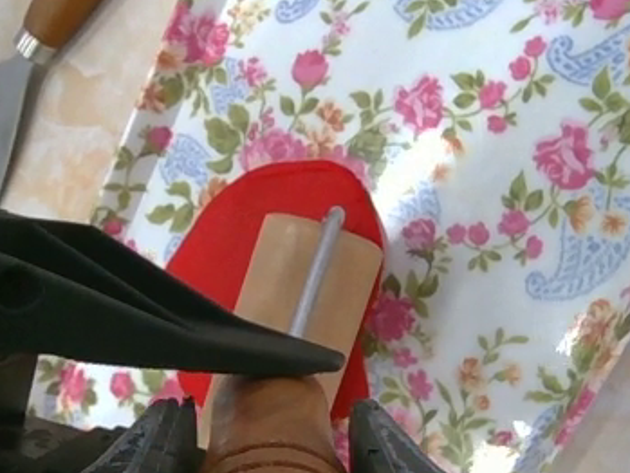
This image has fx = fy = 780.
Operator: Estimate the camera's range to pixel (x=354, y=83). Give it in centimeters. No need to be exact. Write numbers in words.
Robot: twenty-nine centimetres
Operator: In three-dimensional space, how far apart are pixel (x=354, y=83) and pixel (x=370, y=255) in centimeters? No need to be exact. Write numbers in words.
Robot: seven centimetres
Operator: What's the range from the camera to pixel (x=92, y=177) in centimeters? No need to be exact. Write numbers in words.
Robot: thirty-six centimetres
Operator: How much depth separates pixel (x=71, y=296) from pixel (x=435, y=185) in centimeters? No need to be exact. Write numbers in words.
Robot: twelve centimetres
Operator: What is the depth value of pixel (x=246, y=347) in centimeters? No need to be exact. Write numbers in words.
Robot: seventeen centimetres
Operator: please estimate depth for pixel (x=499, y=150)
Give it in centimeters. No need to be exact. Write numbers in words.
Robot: twenty-six centimetres
